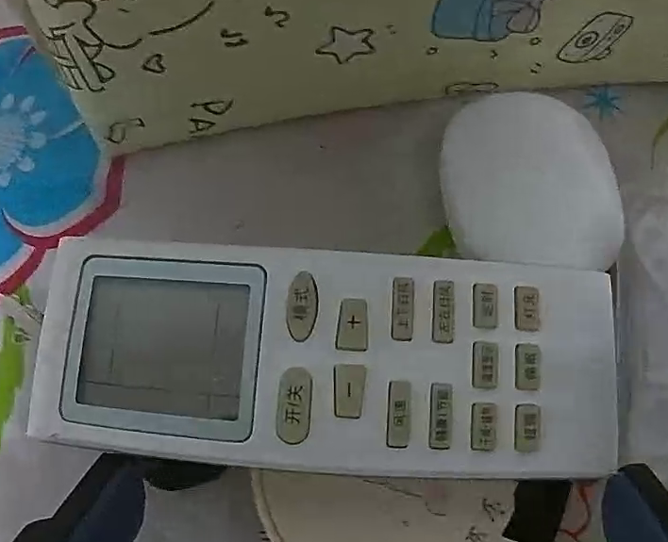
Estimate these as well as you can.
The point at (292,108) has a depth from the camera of 145 millimetres.
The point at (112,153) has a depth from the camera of 146 millimetres.
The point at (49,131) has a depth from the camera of 154 millimetres.
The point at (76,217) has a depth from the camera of 146 millimetres.
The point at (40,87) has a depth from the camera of 158 millimetres.
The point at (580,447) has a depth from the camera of 104 millimetres.
